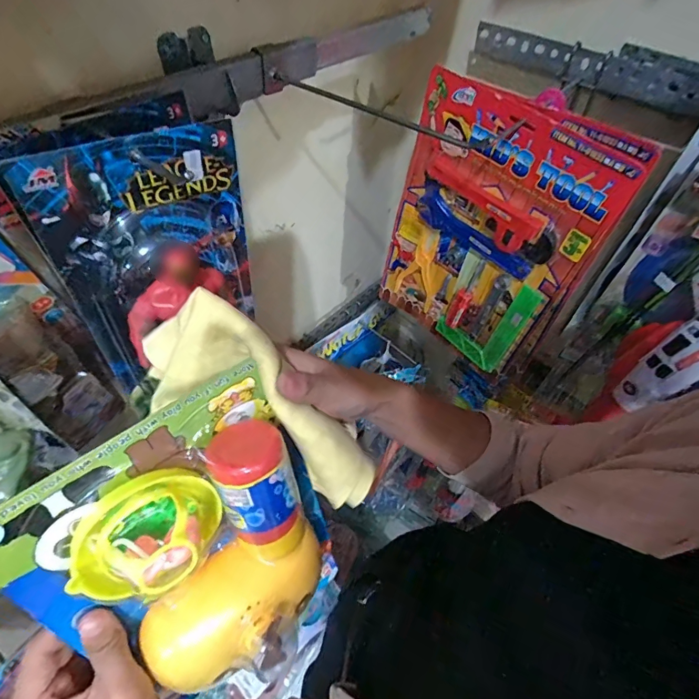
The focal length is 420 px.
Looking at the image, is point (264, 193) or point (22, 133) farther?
point (264, 193)

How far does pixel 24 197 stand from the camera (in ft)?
0.829

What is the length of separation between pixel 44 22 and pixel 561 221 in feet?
1.614

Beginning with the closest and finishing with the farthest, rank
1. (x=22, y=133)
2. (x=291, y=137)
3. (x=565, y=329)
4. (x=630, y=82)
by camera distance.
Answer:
(x=22, y=133)
(x=630, y=82)
(x=291, y=137)
(x=565, y=329)

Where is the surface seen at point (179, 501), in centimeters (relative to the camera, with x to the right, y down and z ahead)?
(-9.7, 8.7, 23.8)

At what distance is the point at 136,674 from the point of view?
251mm

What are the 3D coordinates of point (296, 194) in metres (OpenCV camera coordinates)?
(-0.079, -0.233, 0.625)

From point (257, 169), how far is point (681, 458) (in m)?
0.535

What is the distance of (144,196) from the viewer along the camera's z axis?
297mm

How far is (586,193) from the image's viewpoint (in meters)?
0.414

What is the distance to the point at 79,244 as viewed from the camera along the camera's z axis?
290 mm

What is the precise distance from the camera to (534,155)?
43.3 cm

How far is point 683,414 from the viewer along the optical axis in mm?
254

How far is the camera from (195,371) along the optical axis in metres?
0.250

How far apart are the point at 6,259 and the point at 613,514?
0.443m

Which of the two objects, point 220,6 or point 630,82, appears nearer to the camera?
point 220,6

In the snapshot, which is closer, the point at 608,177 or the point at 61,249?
the point at 61,249

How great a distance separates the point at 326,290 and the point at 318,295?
0.021 m

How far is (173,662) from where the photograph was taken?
261 mm

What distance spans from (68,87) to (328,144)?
13.69 inches

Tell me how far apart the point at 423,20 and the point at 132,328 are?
0.520m

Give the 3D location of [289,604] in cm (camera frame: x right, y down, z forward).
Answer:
(-4.2, 18.0, 29.3)

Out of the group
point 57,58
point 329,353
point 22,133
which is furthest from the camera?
point 329,353
